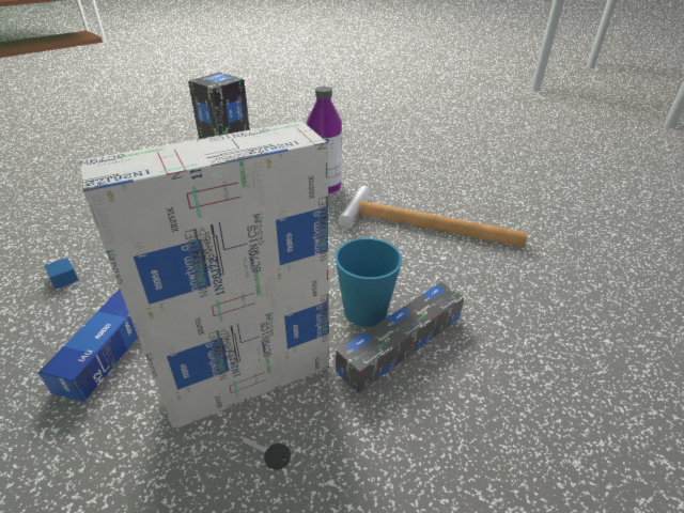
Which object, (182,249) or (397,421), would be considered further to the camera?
(397,421)

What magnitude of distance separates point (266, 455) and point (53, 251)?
1.691ft

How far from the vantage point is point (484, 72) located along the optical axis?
1.555 meters

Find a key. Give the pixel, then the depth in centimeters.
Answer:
[273, 453], 46.9 centimeters

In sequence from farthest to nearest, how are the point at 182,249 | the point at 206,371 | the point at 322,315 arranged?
the point at 322,315, the point at 206,371, the point at 182,249

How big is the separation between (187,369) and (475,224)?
516 mm

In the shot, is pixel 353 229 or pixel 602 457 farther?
pixel 353 229

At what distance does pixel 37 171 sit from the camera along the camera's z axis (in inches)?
37.48

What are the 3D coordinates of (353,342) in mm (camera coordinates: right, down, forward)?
(13, 101, 540)

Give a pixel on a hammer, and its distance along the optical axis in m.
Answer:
(425, 220), 0.786 m

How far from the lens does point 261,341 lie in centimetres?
47.8

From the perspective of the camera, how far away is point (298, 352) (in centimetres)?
51.6

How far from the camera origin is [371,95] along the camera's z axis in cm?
135.2

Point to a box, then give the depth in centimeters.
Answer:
(91, 352), 52.5 centimeters

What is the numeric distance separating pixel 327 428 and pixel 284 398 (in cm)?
6.2

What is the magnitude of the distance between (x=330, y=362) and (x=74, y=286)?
0.401 metres

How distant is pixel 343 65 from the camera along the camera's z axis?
159.6 centimetres

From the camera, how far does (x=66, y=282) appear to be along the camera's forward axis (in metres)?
0.671

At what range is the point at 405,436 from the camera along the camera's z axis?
19.24 inches

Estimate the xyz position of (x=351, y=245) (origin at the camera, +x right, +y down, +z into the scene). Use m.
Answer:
(0.012, -0.015, 0.609)
